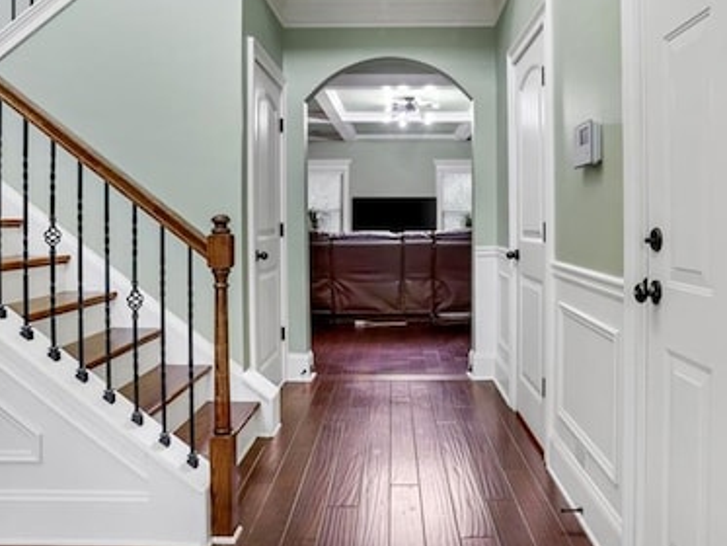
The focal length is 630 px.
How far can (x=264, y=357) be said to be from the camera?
3.73 metres

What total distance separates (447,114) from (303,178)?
5.86 meters

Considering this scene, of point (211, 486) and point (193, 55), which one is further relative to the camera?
point (193, 55)

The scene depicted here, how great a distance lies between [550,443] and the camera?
280cm

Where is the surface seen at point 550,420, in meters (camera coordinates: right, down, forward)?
(0.83, 0.64, 2.81)

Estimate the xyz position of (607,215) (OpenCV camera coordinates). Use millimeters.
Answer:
(806, -192, 2037)

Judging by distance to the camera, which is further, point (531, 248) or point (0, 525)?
point (531, 248)

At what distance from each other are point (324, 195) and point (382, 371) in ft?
25.8

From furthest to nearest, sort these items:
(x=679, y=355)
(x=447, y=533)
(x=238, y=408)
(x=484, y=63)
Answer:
1. (x=484, y=63)
2. (x=238, y=408)
3. (x=447, y=533)
4. (x=679, y=355)

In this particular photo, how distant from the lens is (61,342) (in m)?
2.80

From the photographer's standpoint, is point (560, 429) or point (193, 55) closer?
point (560, 429)

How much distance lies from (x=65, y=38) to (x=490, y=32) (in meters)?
2.63

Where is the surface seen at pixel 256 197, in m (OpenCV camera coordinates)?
(-0.58, -0.42, 3.53)

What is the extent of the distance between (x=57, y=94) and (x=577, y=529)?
3.13 metres

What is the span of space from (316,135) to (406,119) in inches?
102

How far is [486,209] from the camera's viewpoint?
437 cm

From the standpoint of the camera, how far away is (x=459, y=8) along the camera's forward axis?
419 centimetres

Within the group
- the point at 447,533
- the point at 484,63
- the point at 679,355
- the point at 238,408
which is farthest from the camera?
the point at 484,63

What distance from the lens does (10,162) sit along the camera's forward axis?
11.1 feet

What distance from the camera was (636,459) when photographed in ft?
5.98

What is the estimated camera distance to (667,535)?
65.1 inches

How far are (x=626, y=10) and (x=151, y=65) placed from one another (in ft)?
7.81

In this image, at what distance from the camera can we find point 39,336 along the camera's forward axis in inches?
90.8
